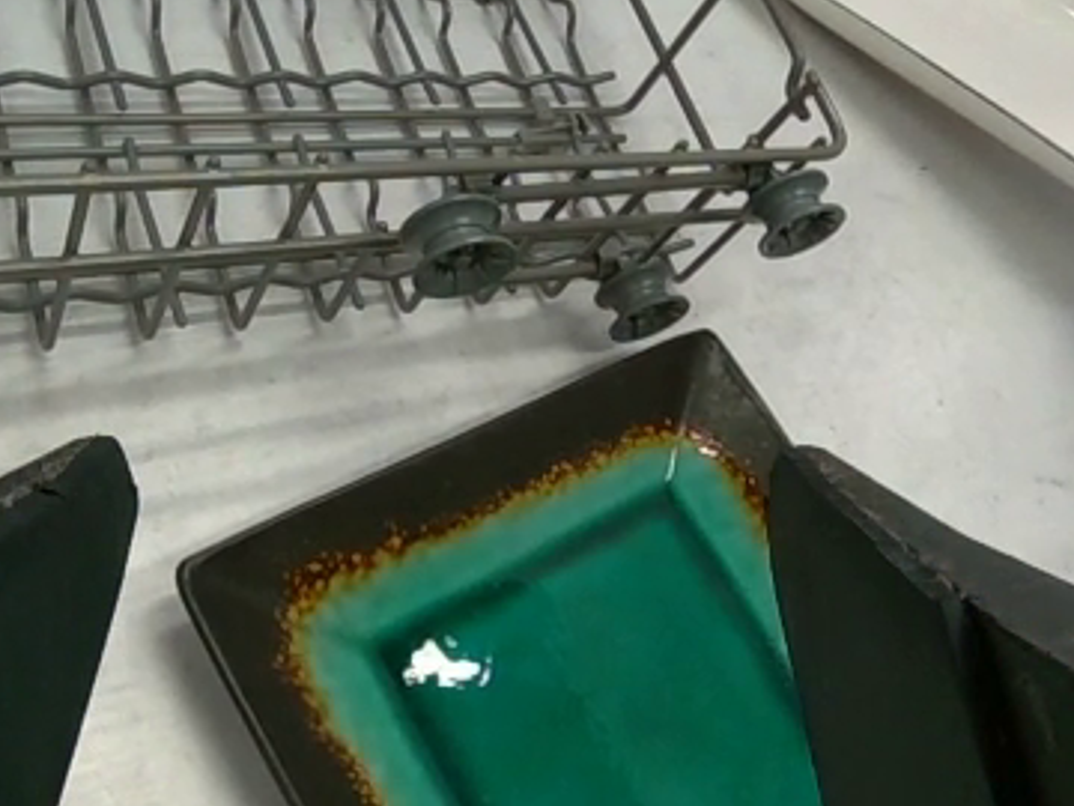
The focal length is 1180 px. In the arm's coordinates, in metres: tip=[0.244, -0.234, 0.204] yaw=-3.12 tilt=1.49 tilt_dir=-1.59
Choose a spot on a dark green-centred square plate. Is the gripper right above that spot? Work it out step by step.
Dark green-centred square plate: pixel (502, 655)
Spot straight below the gripper: (151, 792)
Offset right in the picture: about 0.090 m
Offset up in the picture: about 0.044 m
Picture right, in the arm's axes = (cos(yaw), sin(yaw)) = (cos(-3.12), sin(-3.12)) = (-1.000, -0.022)
Picture up, in the arm's axes = (-sin(yaw), cos(yaw)) = (0.022, -1.000)
Move = offset right * picture right + offset up * picture up = 0.090 * (-1.000, -0.022) + 0.044 * (0.022, -1.000) = (-0.089, -0.046) m
New position = tip + move = (0.244, -0.234) + (-0.089, -0.046) = (0.155, -0.280) m
Length of the move = sqrt((-0.089)^2 + (-0.046)^2) = 0.100 m
Lined up (within 0.02 m)? 0.100 >= 0.02, so no
